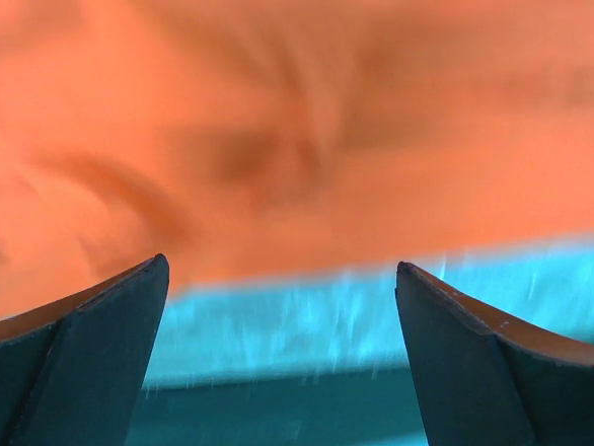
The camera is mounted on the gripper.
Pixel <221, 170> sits 22.1cm from the camera.
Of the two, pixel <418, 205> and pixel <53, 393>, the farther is pixel <418, 205>.
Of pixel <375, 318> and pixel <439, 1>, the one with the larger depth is pixel <375, 318>.
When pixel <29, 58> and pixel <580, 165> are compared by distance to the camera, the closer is pixel <29, 58>.
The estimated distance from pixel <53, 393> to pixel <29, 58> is 15.9cm.
